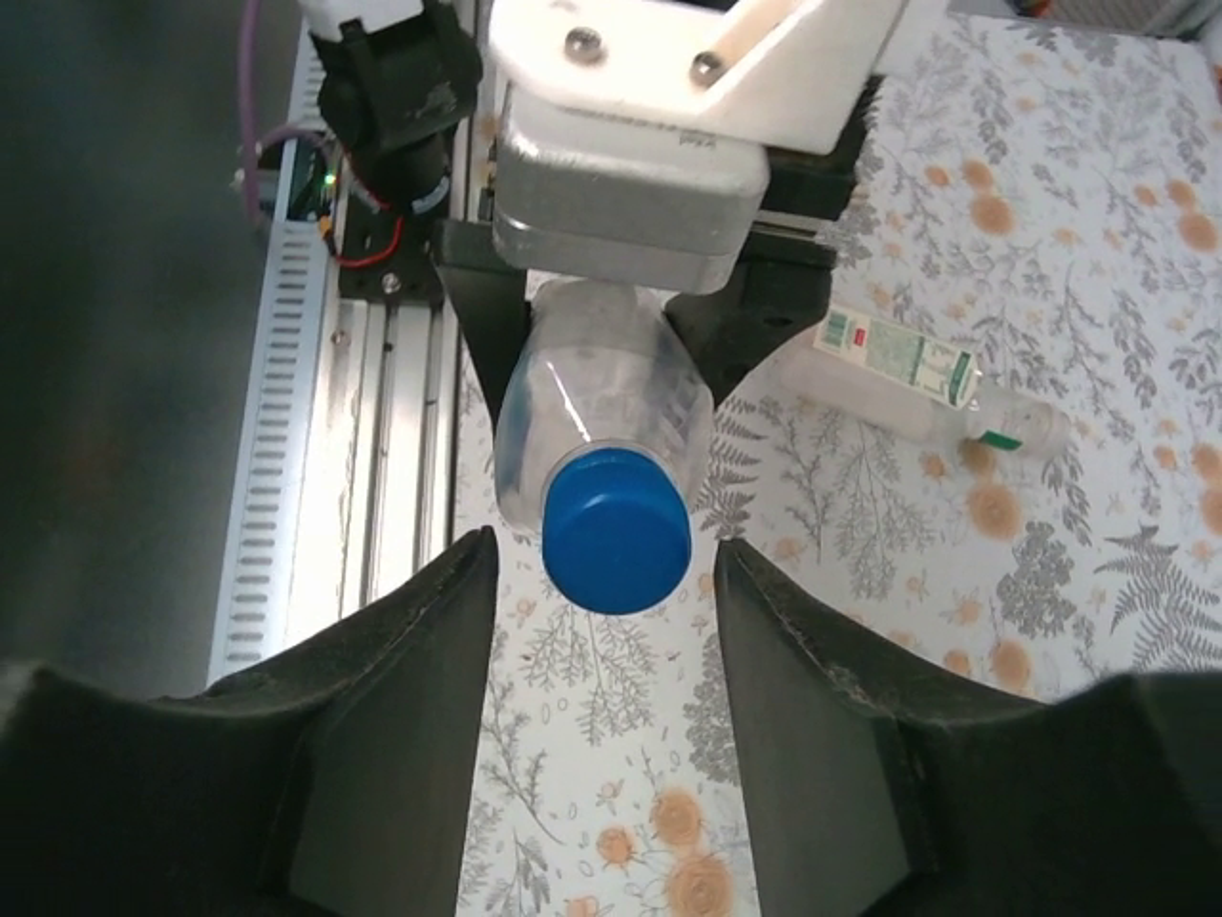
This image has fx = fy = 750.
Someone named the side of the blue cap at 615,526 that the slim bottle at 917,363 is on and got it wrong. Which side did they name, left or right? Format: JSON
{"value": "left"}
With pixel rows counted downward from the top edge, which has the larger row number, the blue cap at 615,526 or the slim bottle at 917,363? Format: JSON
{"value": "the blue cap"}
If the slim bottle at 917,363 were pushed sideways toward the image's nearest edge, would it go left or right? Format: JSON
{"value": "right"}
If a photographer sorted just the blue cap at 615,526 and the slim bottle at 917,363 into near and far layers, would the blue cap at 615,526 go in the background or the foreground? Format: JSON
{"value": "the foreground"}
